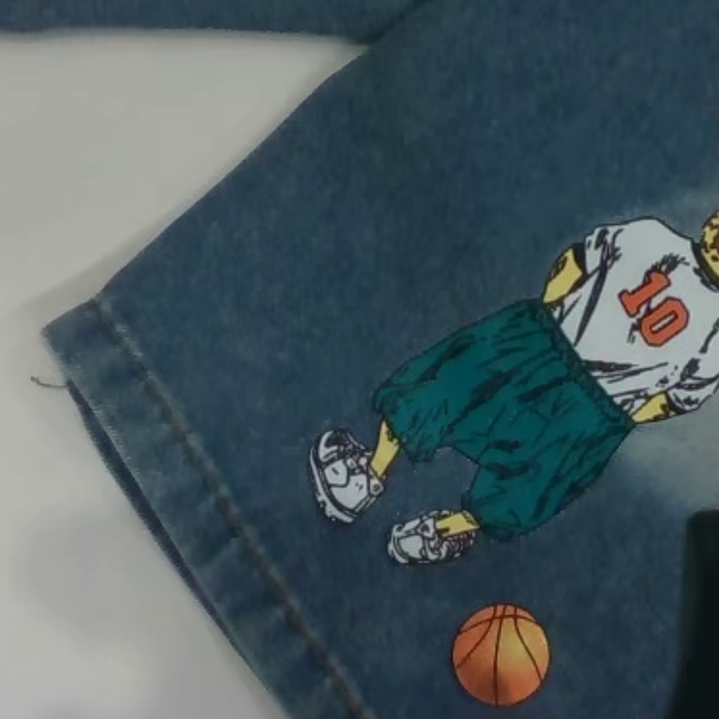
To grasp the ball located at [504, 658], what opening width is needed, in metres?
Around 0.028 metres.
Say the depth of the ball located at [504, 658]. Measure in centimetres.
Around 33.9 centimetres.
